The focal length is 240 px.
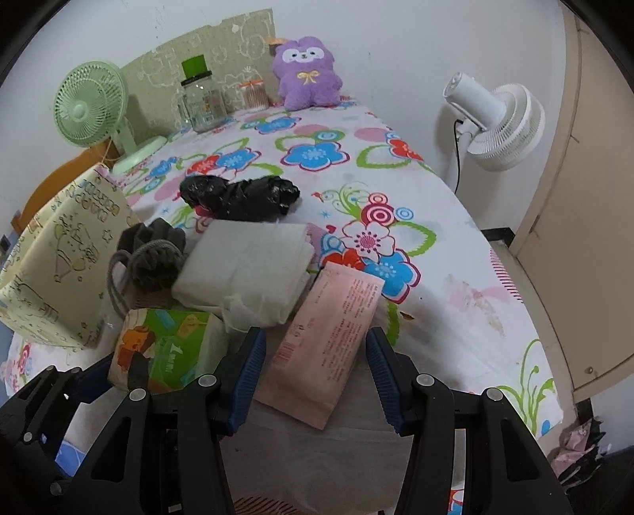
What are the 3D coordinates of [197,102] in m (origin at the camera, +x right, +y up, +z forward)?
(-0.252, 0.363, 0.388)

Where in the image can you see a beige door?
[575, 197]

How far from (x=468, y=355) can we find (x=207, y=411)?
12.9 centimetres

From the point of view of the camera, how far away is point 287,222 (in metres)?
0.196

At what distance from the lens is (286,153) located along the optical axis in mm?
286

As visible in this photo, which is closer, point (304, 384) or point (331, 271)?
point (304, 384)

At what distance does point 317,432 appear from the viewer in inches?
3.93

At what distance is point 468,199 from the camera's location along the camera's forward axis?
2.760ft

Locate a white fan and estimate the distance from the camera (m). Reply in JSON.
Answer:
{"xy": [495, 122], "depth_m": 0.393}

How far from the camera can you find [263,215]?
0.625 feet

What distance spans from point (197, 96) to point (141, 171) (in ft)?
0.652

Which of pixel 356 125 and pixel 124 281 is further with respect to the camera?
pixel 356 125

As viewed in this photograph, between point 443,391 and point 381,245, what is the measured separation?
117 mm

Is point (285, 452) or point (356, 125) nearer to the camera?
point (285, 452)

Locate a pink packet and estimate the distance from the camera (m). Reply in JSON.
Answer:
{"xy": [329, 341], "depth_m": 0.123}

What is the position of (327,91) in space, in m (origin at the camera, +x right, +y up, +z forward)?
(0.026, 0.373, 0.405)

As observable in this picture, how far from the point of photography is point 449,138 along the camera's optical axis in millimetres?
629

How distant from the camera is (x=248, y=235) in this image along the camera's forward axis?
16.0cm

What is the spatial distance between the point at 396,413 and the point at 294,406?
0.189 ft

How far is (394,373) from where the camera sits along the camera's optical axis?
8.2 centimetres
